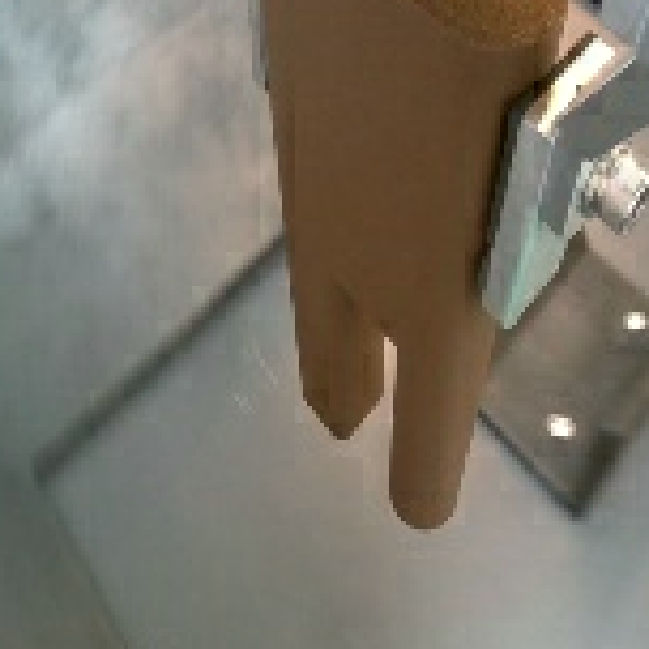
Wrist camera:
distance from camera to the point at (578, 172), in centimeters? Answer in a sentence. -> Judging by eye, the point at (578, 172) is 10 cm from the camera.
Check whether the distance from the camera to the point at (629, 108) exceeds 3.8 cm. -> yes
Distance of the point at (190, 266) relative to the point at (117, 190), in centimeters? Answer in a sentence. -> The distance separating the point at (117, 190) and the point at (190, 266) is roughly 5 cm.
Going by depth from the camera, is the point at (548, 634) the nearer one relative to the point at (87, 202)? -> yes
